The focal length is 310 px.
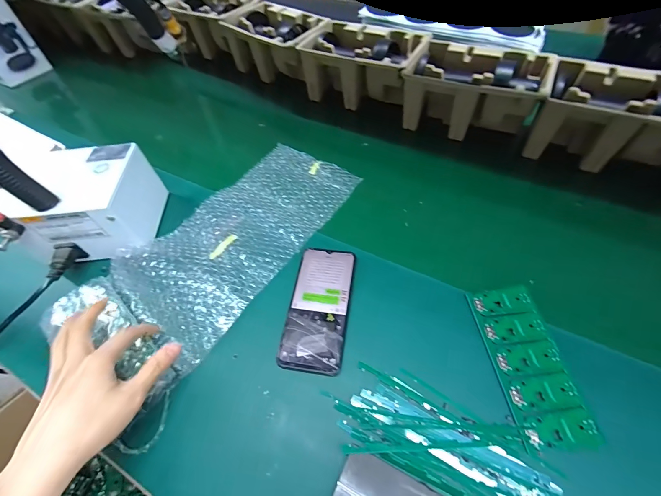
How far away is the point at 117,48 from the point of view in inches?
34.64

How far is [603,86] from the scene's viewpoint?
0.506 meters

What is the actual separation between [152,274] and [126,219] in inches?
3.32

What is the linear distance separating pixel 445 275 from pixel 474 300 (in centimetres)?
27.5

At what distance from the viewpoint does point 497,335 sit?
14.15 inches

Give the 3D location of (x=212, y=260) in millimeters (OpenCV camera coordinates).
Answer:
(-158, 17, 421)

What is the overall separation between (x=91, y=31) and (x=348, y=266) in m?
1.000

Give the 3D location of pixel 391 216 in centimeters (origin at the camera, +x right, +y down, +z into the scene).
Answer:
(13.9, -7.3, 72.2)

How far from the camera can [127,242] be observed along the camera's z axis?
434 millimetres

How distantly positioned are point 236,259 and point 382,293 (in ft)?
0.654

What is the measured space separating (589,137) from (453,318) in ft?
1.271

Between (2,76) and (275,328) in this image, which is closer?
(275,328)

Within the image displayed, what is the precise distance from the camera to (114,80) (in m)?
0.901

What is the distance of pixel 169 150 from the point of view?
3.427ft

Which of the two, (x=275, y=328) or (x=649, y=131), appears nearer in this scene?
(x=275, y=328)

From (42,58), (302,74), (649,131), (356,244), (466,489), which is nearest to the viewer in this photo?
(466,489)

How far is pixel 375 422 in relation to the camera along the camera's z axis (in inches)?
12.46

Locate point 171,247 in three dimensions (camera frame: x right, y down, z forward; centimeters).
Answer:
(-22.4, 0.0, 44.3)

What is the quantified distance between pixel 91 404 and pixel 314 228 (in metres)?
0.317

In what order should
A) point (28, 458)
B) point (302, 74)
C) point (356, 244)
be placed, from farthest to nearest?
point (356, 244) > point (302, 74) > point (28, 458)

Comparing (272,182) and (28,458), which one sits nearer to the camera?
(28,458)

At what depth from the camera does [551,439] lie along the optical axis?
0.301 m

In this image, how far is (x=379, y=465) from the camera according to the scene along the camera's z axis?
0.975 ft
